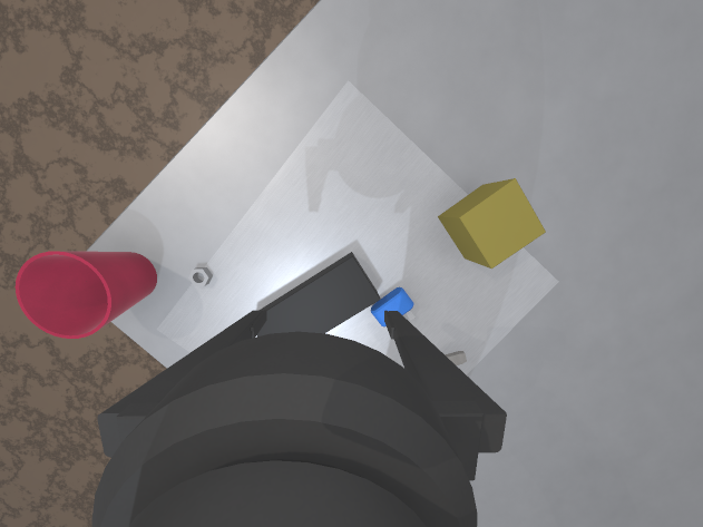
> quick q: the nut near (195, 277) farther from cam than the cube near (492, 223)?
yes
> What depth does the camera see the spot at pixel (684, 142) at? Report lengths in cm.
about 29.8 cm
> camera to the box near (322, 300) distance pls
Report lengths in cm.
about 28.3 cm
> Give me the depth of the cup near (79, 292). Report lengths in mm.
about 271 mm
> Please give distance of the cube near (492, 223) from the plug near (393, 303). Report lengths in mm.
about 125 mm
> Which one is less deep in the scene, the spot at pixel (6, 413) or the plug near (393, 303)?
the plug near (393, 303)
